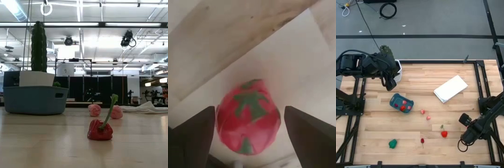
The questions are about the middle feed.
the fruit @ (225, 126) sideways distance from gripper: Left: 2 cm
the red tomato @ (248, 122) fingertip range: 2 cm
